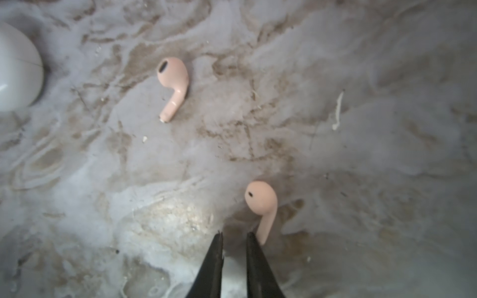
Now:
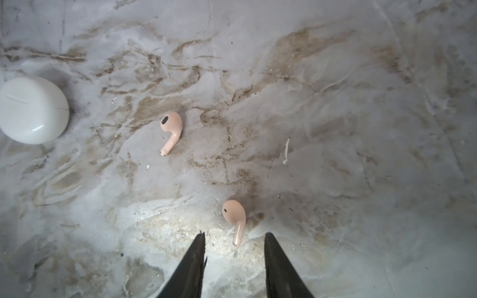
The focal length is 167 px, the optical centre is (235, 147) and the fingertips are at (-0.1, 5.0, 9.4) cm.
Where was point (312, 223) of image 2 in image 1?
[375, 213]
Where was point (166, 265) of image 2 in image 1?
[173, 266]
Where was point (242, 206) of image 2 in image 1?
[273, 190]
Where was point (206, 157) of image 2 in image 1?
[221, 124]
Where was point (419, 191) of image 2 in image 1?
out of view
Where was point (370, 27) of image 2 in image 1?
out of view
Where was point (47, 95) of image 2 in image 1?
[8, 42]
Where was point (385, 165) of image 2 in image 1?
out of view
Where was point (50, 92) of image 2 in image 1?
[13, 39]
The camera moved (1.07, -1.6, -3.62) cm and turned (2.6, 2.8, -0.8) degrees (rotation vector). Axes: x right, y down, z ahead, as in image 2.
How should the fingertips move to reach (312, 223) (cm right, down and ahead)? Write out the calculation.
Match in image 1: (375, 213)
Lens distortion: small
With the camera's turn undone = (375, 213) rotated by (-2.6, -2.8, 0.8) degrees = (363, 221)
Parallax in x = 363 - 312 = 51 px
Pixels from centre = 363 - 235 = 128 px
Depth = (focal length * move right - pixels from centre * move ahead) / parallax = (167 * 1.07 - 128 * (-3.62)) / 51 = (178.69 - (-463.36)) / 51 = 642.05 / 51 = 12.6 cm
Right of the camera ~ 5.8 cm
Down from the camera ~ 5.4 cm
From the fingertips = (right, down, depth) - fingertips = (5.8, 5.4, 12.6) - (-0.1, 5.0, 9.4) = (5.9, 0.4, 3.2) cm
Between the fingers? no
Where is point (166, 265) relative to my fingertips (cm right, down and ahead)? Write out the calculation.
Match in image 1: (173, 266)
Lens distortion: small, but non-square pixels can throw off triangulation
Depth ~ 13.6 cm
Right of the camera ~ -5.6 cm
Down from the camera ~ 9.0 cm
From the fingertips = (right, down, depth) - fingertips = (-5.6, 9.0, 13.6) - (-0.1, 5.0, 9.4) = (-5.5, 4.0, 4.2) cm
Between the fingers? no
